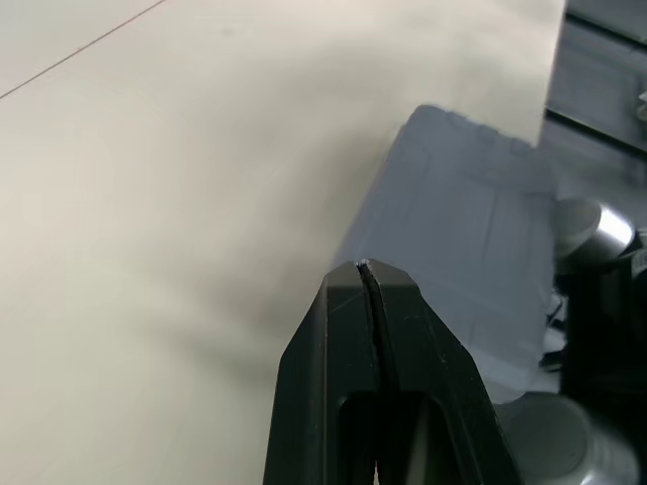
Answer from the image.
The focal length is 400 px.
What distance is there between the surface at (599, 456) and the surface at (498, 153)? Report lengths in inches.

Around 8.7 in.

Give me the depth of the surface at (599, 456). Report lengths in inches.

The surface at (599, 456) sits about 10.6 in away.

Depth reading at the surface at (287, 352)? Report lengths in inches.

Looks like 2.6 in.

